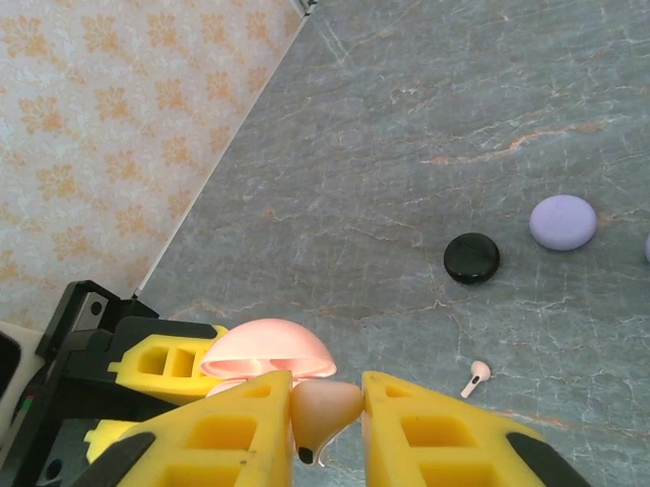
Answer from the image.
Between the pink earbud located at <325, 409> and point <338, 147>, the more distant from the lens is point <338, 147>.
Between point <341, 43> and point <250, 75>, the more distant from the lens is point <250, 75>.
Between point <12, 200> and point <535, 212>, the more distant from the lens is point <12, 200>.
From where the picture was taken, point <441, 405> is about 0.07 meters away.
From where the picture was taken, point <446, 438> is about 0.07 meters away.
The distance from point <341, 43> to point <12, 200> is 0.53 meters.
